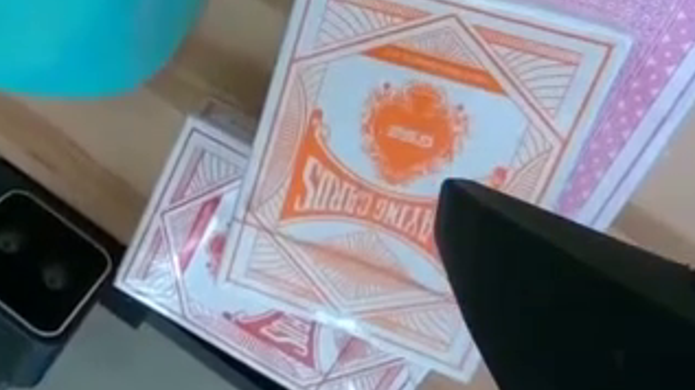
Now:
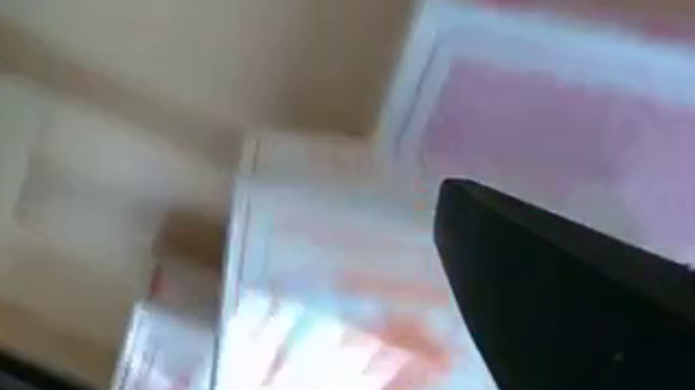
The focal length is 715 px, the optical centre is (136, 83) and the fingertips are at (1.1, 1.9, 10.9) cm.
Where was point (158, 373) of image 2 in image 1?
[196, 185]
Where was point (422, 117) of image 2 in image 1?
out of view
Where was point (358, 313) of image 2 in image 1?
[388, 85]
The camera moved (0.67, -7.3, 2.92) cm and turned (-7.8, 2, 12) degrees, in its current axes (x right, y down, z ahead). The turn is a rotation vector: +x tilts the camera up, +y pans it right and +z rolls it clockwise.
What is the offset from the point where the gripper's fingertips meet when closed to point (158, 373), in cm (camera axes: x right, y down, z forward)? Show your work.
Same point in image 1: (196, 185)
Lens distortion: small
With the camera's turn undone = (196, 185) rotated by (7.8, -2, -12) degrees = (180, 76)
Parallax in y = 76 − 373 = -297 px
Pixels from centre = 76 − 83 = -7 px
Depth = (focal length × move down − pixels from centre × move ahead) ÷ parallax = (715 × (-7.3) − (-7) × 2.92) ÷ (-297) = (-5219.5 − (-20.44)) ÷ (-297) = -5199.06 ÷ (-297) = 17.5 cm
Right of the camera = (x − centre x) × depth ÷ focal length = (158 − 136) × 17.5 ÷ 715 = 0.5 cm
Down from the camera = (y − centre y) × depth ÷ focal length = (373 − 83) × 17.5 ÷ 715 = 7.1 cm
Offset = (right, down, depth) − fingertips = (0.5, 7.1, 17.5) − (1.1, 1.9, 10.9) = (-0.6, 5.2, 6.6) cm
Would closing now pinch that exact spot? no
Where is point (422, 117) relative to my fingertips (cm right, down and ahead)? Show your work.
Same point in image 1: out of view, so can't triangulate
Estimated depth ≈ 12.6 cm
Right of the camera = (x − centre x) × depth ÷ focal length = (422 − 136) × 12.6 ÷ 715 = 5.0 cm
Down from the camera = (y − centre y) × depth ÷ focal length = (117 − 83) × 12.6 ÷ 715 = 0.6 cm
Offset = (right, down, depth) − fingertips = (5.0, 0.6, 12.6) − (1.1, 1.9, 10.9) = (3.9, -1.3, 1.7) cm
Would closing now pinch that exact spot? no
